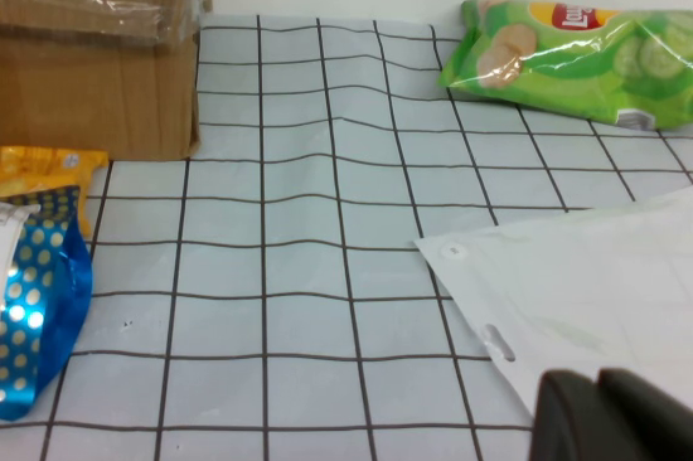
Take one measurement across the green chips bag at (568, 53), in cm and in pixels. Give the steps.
Physical size: about 7.8 cm
Opposite edges: (565, 114), (572, 5)
Size in pixels = sqrt((572 - 565)^2 + (114 - 5)^2) = 109 px
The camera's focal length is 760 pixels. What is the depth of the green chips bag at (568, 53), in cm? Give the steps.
Depth = focal length * physical size / size in pixels = 760 * 7.8 / 109 = 54.4 cm
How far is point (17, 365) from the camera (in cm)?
34.0
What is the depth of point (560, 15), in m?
0.556
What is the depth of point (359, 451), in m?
0.357
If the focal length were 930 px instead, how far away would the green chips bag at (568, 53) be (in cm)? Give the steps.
Depth = focal length * physical size / size in pixels = 930 * 7.8 / 109 = 66.6 cm
